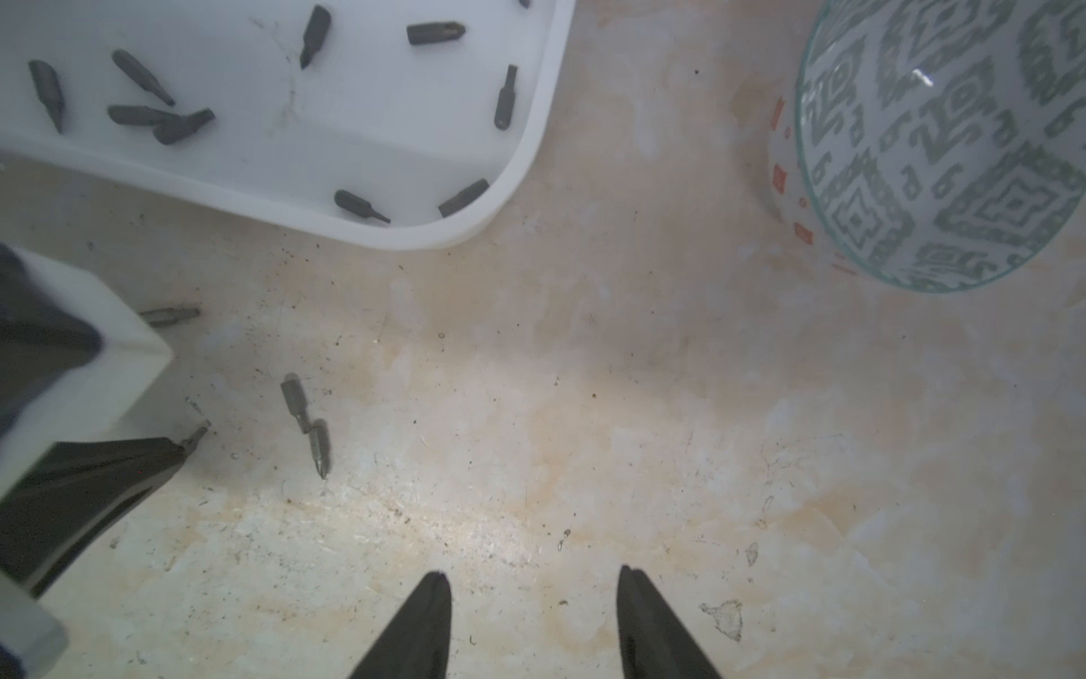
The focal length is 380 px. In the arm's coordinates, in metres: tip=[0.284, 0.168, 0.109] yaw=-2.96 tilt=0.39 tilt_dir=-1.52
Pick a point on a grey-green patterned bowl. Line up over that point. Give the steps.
Grey-green patterned bowl: pixel (940, 90)
Going straight down, the gripper lands at: (528, 446)
Gap right in the image ≈ 0.181 m
Gap up in the image ≈ 0.156 m
Image right, in the arm's axes = (cos(yaw), sin(yaw)) = (cos(-2.96), sin(-2.96)) = (-0.984, -0.181)
Image up, in the arm's axes = (-sin(yaw), cos(yaw)) = (0.181, -0.984)
Move = gap right × image right + gap up × image up = 0.181 × (-0.984, -0.181) + 0.156 × (0.181, -0.984) = (-0.150, -0.186) m
Target = tip + move = (0.284, 0.168) + (-0.150, -0.186) = (0.134, -0.018) m
Length of the move = √((-0.150)² + (-0.186)²) = 0.239 m
Lined up before moving (within 0.02 m)? 0.239 ≥ 0.02, so no
